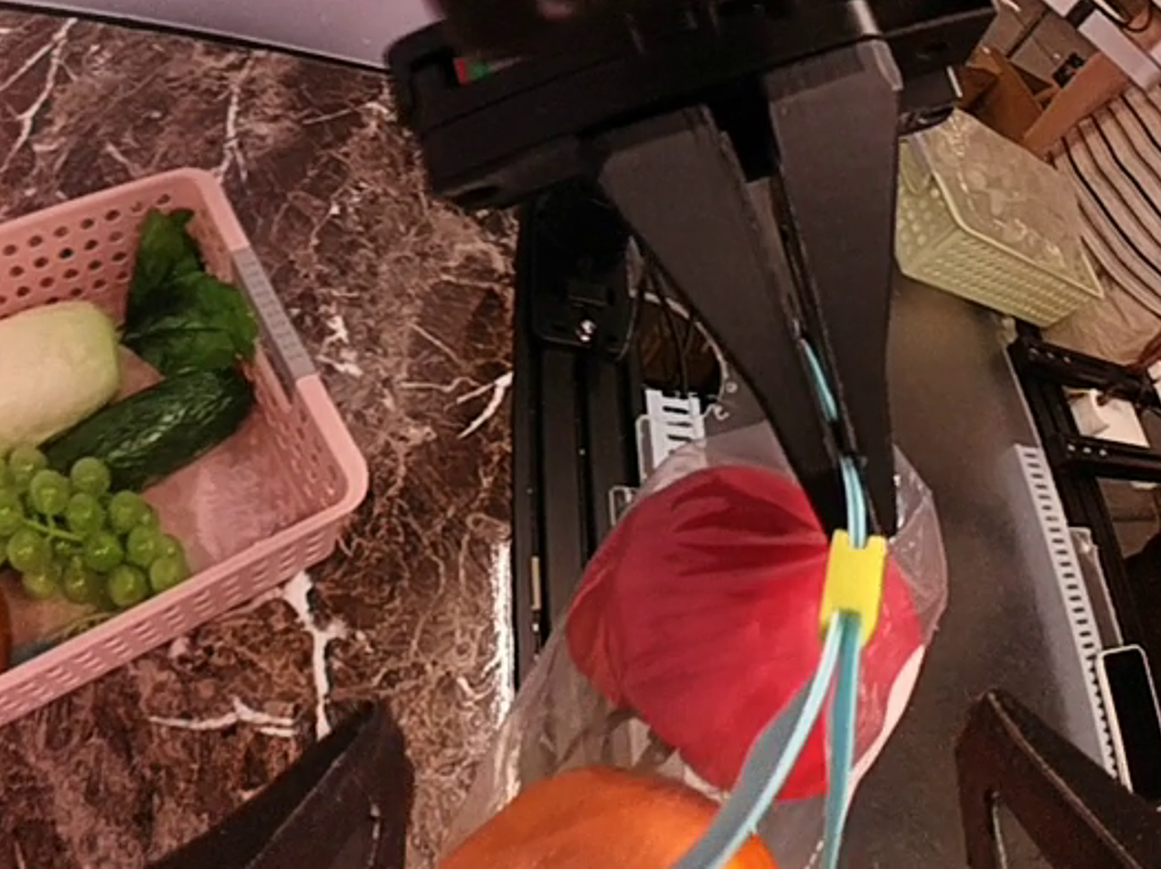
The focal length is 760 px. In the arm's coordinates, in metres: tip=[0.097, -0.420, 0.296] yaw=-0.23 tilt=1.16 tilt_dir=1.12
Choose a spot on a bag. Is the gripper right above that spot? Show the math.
Bag: pixel (685, 642)
Where the gripper would land: (409, 809)
Gap right in the picture ≈ 0.013 m
Gap up in the picture ≈ 0.024 m
Picture right, in the arm's axes = (cos(yaw), sin(yaw)) = (cos(-0.23), sin(-0.23)) = (0.974, -0.228)
Picture up, in the arm's axes = (-sin(yaw), cos(yaw)) = (0.228, 0.974)
Move = gap right × picture right + gap up × picture up = 0.013 × (0.974, -0.228) + 0.024 × (0.228, 0.974) = (0.018, 0.020) m
New position = tip + move = (0.097, -0.420) + (0.018, 0.020) = (0.115, -0.400) m
Distance to move = √(0.018² + 0.020²) = 0.027 m
Lined up (within 0.02 m)? 0.027 ≥ 0.02, so no
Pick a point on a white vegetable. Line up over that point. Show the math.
White vegetable: pixel (49, 356)
Where the gripper would land: (409, 809)
Gap right in the picture ≈ -0.209 m
Gap up in the picture ≈ 0.144 m
Picture right, in the arm's axes = (cos(yaw), sin(yaw)) = (cos(-0.23), sin(-0.23)) = (0.974, -0.228)
Picture up, in the arm's axes = (-sin(yaw), cos(yaw)) = (0.228, 0.974)
Move = gap right × picture right + gap up × picture up = -0.209 × (0.974, -0.228) + 0.144 × (0.228, 0.974) = (-0.171, 0.188) m
New position = tip + move = (0.097, -0.420) + (-0.171, 0.188) = (-0.074, -0.232) m
Distance to move = √((-0.171)² + 0.188²) = 0.254 m
Lined up already (within 0.02 m)? 0.254 ≥ 0.02, so no
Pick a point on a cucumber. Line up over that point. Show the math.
Cucumber: pixel (166, 426)
Where the gripper would land: (409, 809)
Gap right in the picture ≈ -0.150 m
Gap up in the picture ≈ 0.145 m
Picture right, in the arm's axes = (cos(yaw), sin(yaw)) = (cos(-0.23), sin(-0.23)) = (0.974, -0.228)
Picture up, in the arm's axes = (-sin(yaw), cos(yaw)) = (0.228, 0.974)
Move = gap right × picture right + gap up × picture up = -0.150 × (0.974, -0.228) + 0.145 × (0.228, 0.974) = (-0.113, 0.175) m
New position = tip + move = (0.097, -0.420) + (-0.113, 0.175) = (-0.016, -0.245) m
Distance to move = √((-0.113)² + 0.175²) = 0.208 m
Lined up already (within 0.02 m)? 0.208 ≥ 0.02, so no
